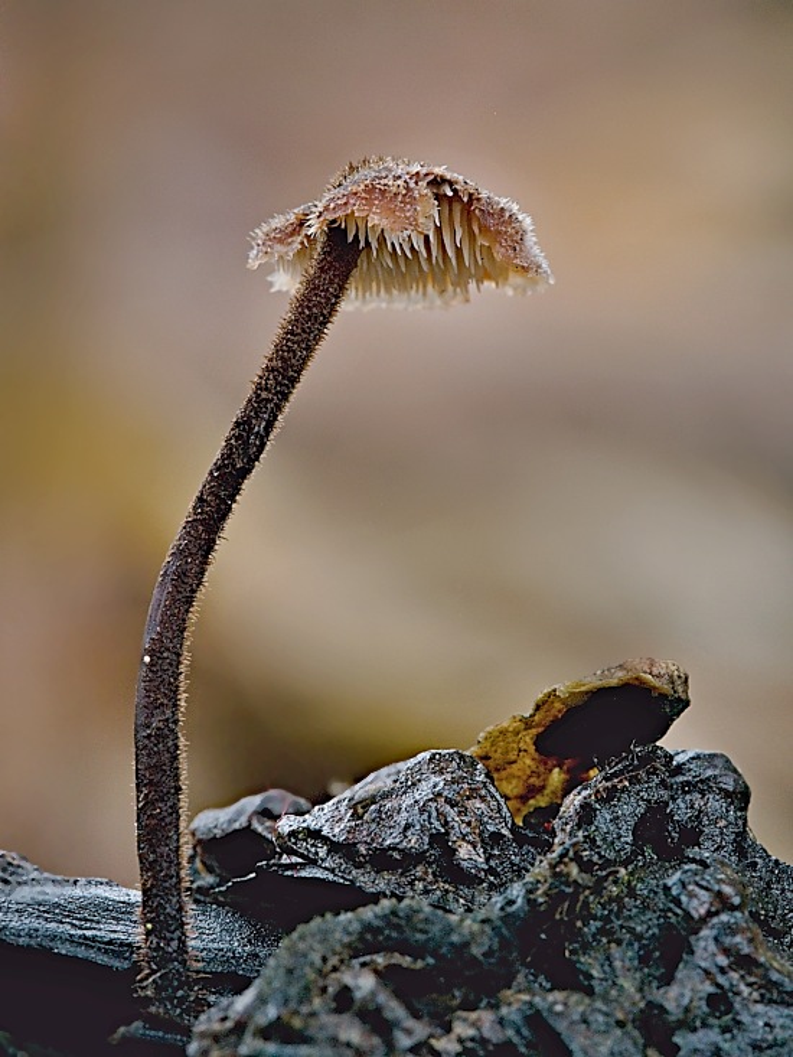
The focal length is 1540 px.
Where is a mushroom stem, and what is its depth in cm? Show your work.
Position in the image: (176, 630)
Opposite edges: (142, 994), (332, 227)
Size in the image = sqrt((332 - 142)^2 + (994 - 227)^2) = 790 px
Physical size: about 4.4 cm
Depth = focal length * physical size / size in the image = 1540 * 4.4 / 790 = 8.6 cm
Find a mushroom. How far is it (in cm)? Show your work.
Position in the image: (316, 260)
Opposite edges: (143, 995), (417, 166)
Size in the image = sqrt((417 - 143)^2 + (995 - 166)^2) = 873 px
Physical size: about 4.9 cm
Depth = focal length * physical size / size in the image = 1540 * 4.9 / 873 = 8.6 cm
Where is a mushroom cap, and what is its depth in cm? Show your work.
Position in the image: (410, 235)
Opposite edges: (260, 227), (537, 244)
Size in the image = sqrt((537 - 260)^2 + (244 - 227)^2) = 278 px
Physical size: about 1.6 cm
Depth = focal length * physical size / size in the image = 1540 * 1.6 / 278 = 8.9 cm
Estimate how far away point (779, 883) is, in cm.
8.8
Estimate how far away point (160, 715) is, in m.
0.085
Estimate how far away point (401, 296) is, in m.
0.102
